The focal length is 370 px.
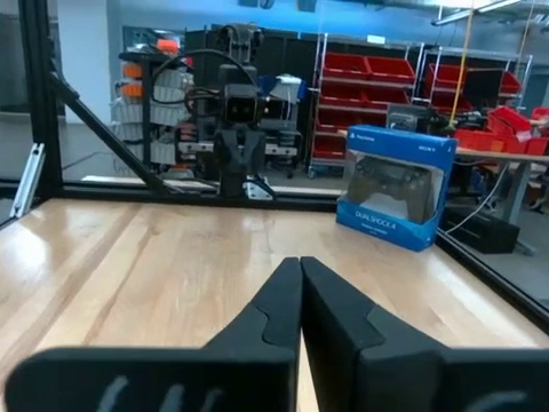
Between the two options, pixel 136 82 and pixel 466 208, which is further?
pixel 466 208

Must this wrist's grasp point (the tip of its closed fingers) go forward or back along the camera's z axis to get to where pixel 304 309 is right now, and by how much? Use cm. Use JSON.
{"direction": "back", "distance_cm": 2.4}

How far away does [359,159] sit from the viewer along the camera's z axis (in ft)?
2.108

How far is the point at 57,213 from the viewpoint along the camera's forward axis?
0.624 meters

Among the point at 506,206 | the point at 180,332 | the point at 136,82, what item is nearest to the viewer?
the point at 180,332

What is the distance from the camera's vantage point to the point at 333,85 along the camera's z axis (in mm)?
3566

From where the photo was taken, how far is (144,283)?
44.3 cm

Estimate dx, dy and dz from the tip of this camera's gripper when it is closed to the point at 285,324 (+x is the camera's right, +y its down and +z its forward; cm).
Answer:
(-0.5, 0.2, -4.4)

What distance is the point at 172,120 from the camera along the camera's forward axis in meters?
2.416

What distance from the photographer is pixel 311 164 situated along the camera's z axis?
3506mm

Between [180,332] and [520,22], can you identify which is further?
[520,22]

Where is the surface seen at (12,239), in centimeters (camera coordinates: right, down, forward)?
(-37.7, 4.8, 51.7)

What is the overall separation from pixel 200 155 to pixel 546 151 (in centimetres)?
244.9

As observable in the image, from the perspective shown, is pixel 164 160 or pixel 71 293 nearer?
pixel 71 293

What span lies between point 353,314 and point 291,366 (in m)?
0.035

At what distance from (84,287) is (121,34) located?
4601 millimetres

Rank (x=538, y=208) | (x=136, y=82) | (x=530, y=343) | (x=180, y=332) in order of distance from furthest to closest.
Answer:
(x=538, y=208) > (x=136, y=82) > (x=530, y=343) > (x=180, y=332)

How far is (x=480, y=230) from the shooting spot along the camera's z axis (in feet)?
7.821

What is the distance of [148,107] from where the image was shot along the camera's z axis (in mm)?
2306

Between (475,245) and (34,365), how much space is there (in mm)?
2678

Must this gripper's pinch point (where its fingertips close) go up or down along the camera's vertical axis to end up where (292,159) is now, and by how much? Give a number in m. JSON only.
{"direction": "up", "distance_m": 0.087}

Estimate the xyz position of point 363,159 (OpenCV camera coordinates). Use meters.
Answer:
(0.150, -0.079, 0.637)

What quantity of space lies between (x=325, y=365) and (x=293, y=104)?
3.253 meters

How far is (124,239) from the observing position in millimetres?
549

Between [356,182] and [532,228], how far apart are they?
2.927 m

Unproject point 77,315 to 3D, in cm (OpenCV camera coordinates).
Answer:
(-20.3, 11.2, 37.2)

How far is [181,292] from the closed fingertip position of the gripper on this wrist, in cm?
35.2
